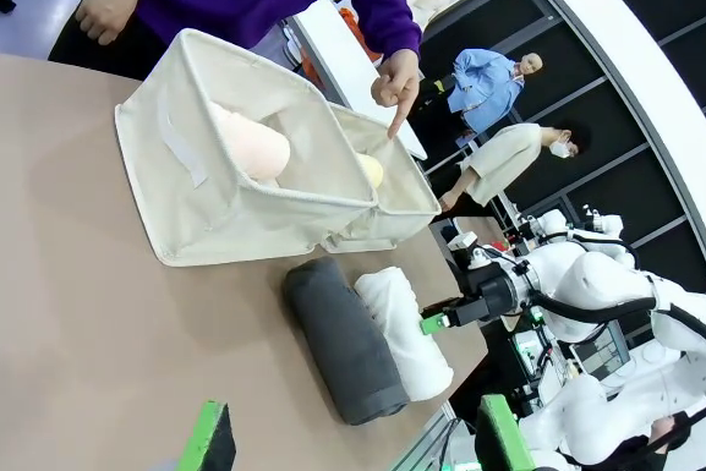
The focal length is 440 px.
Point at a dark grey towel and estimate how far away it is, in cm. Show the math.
Location: (348, 346)
Opposite edges: (308, 261), (380, 415)
Size in the image = sqrt((380 - 308)^2 + (415 - 261)^2) = 170 px
Actual size: about 20.0 cm
Depth = focal length * actual size / size in the image = 440 * 20.0 / 170 = 51.8 cm
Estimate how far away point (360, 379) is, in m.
0.498
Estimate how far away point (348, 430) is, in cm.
53.2
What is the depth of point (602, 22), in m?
3.206
